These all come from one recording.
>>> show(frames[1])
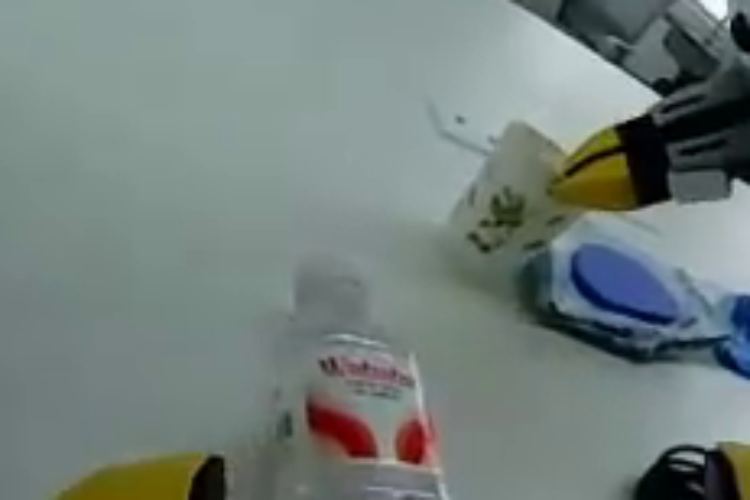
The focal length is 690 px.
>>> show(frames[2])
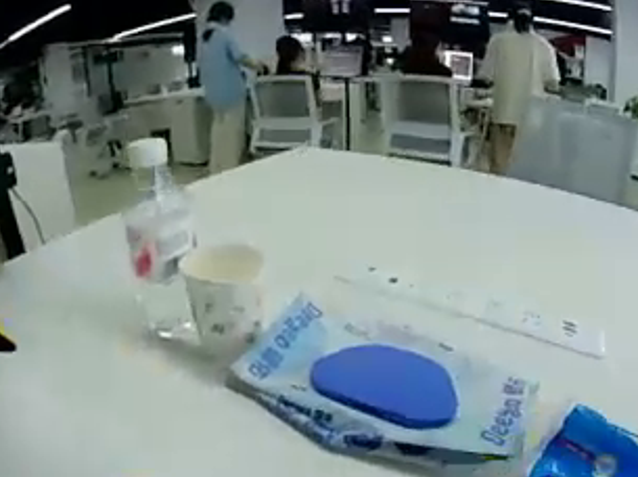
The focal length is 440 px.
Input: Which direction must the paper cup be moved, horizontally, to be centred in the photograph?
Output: right
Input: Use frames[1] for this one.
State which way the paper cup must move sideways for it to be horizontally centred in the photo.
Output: left
